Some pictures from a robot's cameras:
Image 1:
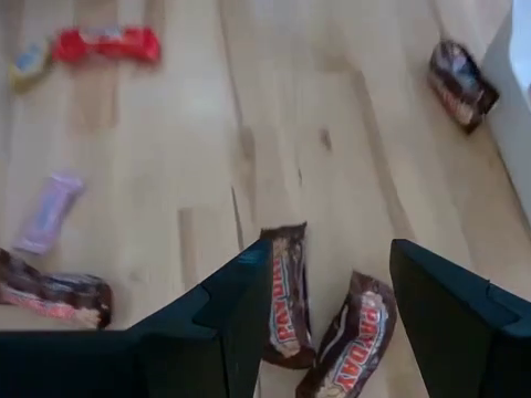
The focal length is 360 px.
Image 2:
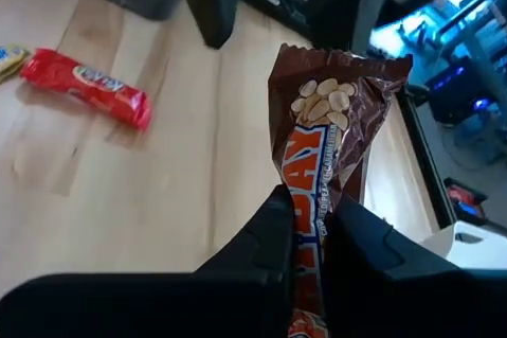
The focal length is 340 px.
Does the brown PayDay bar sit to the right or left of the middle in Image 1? right
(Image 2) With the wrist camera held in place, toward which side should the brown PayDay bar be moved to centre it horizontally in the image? left
